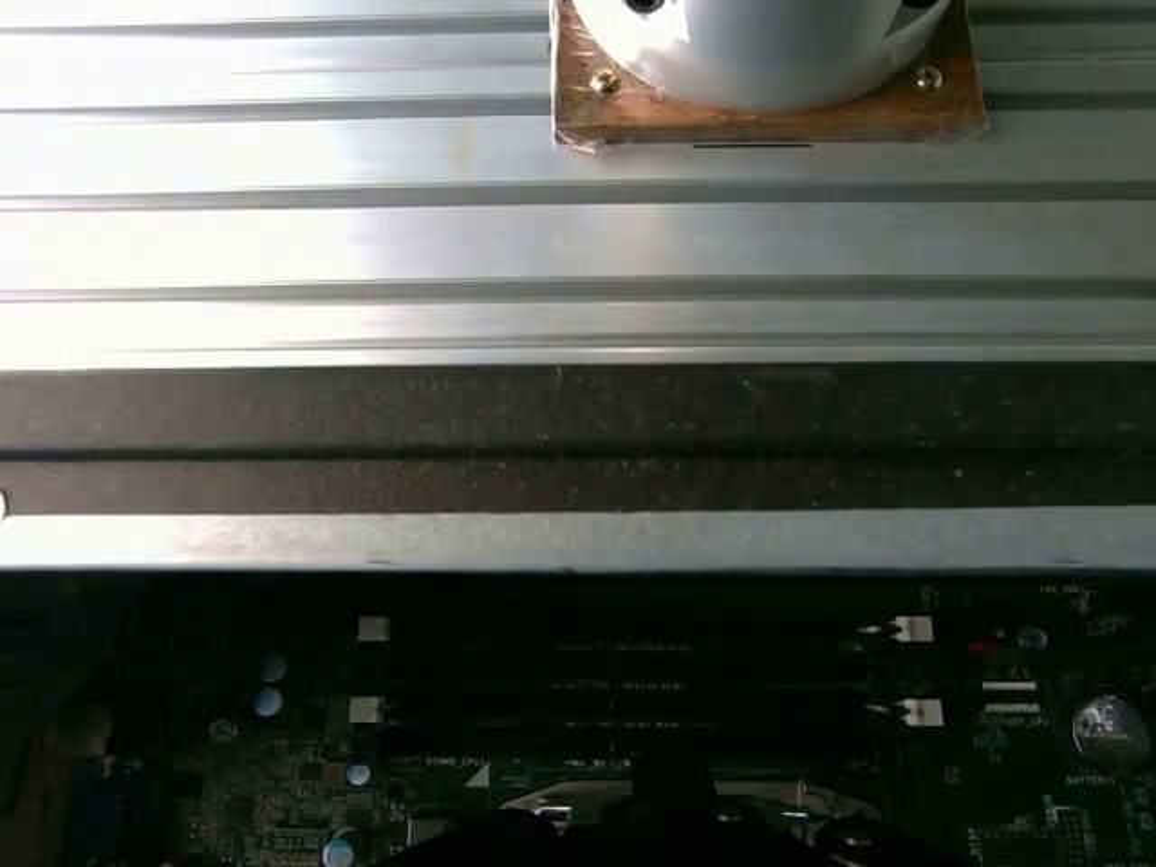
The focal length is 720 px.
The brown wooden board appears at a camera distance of 26.2 centimetres.
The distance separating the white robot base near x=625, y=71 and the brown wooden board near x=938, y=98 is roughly 11.5 centimetres.
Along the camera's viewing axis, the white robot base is 26.8 centimetres out.
